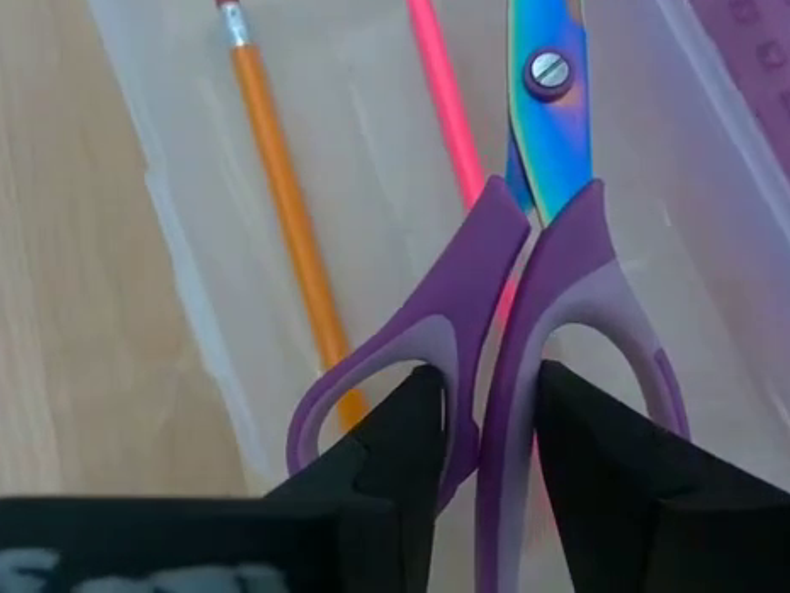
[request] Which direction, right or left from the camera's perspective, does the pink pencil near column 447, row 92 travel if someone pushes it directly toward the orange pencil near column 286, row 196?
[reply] left
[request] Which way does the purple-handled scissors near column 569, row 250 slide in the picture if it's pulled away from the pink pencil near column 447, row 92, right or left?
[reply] right
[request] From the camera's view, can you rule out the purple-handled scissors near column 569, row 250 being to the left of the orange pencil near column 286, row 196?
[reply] yes
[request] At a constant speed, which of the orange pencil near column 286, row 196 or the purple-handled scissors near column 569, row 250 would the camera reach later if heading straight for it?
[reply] the orange pencil
